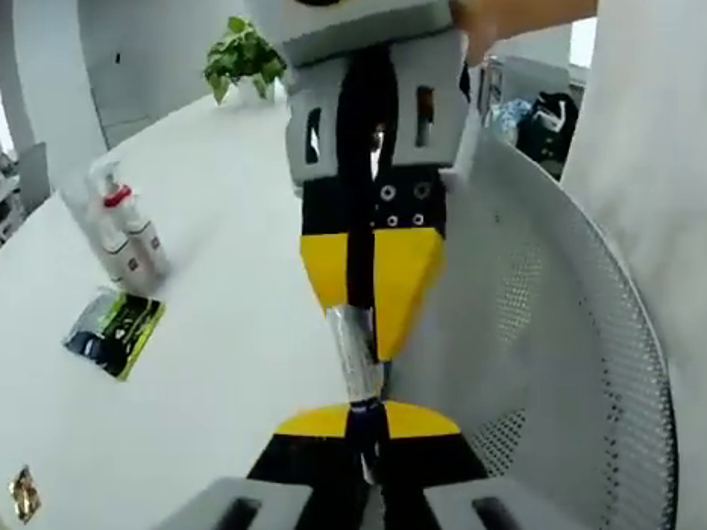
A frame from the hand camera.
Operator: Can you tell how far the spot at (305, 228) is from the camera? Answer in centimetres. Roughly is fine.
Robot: The spot at (305, 228) sits about 13 cm away.
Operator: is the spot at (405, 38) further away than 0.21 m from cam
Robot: no
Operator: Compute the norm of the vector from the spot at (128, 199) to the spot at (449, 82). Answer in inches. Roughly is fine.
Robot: About 15 in, straight-line.
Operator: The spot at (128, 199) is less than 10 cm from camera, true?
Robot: no
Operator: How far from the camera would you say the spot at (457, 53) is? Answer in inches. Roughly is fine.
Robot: I'd say 4 in.
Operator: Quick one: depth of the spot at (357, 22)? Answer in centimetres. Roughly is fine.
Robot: The camera is 10 cm from the spot at (357, 22).
